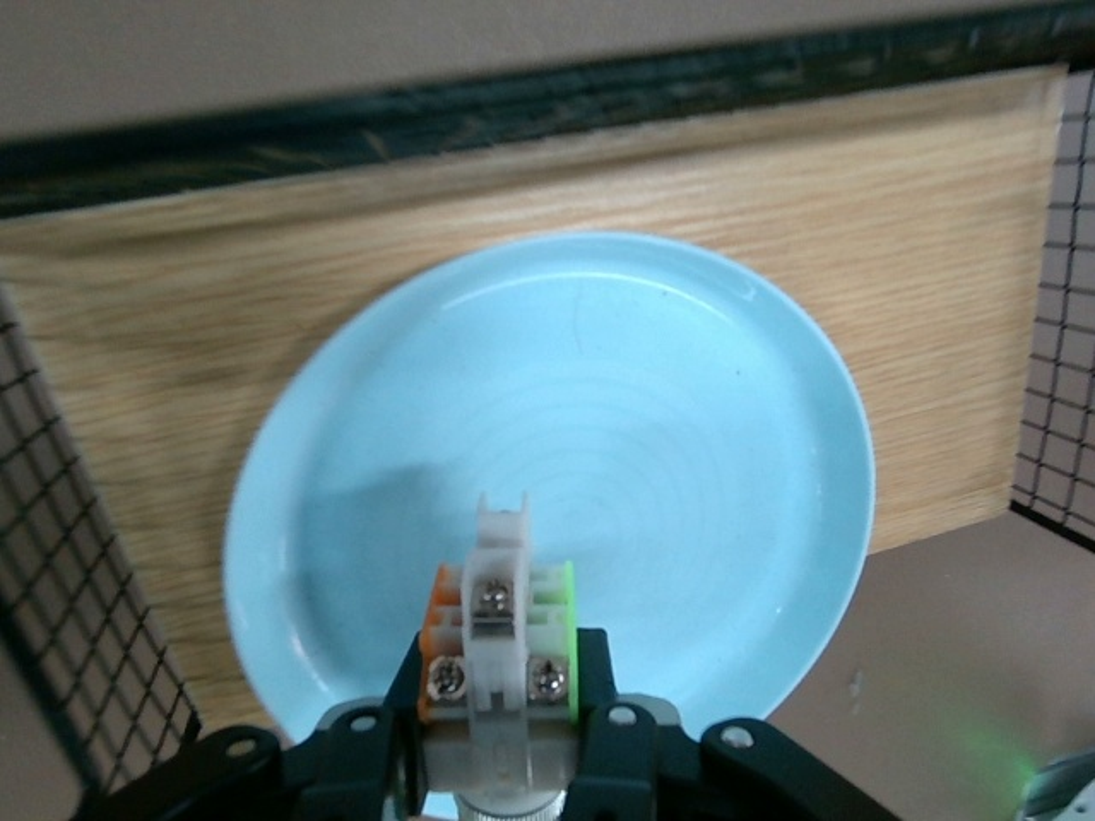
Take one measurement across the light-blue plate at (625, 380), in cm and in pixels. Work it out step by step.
Physical size ~ 18.3 cm
Edges: (237, 489), (873, 481)
Size in the image = sqrt((873 - 237)**2 + (489 - 481)**2) = 636 px
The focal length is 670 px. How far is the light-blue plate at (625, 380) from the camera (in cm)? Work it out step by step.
Distance = focal length * physical size / size in the image = 670 * 18.3 / 636 = 19.3 cm
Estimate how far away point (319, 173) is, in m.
0.154
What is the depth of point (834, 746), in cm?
52.4
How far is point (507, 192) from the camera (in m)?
0.166
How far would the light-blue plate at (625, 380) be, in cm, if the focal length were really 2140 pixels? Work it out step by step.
Distance = focal length * physical size / size in the image = 2140 * 18.3 / 636 = 61.6 cm
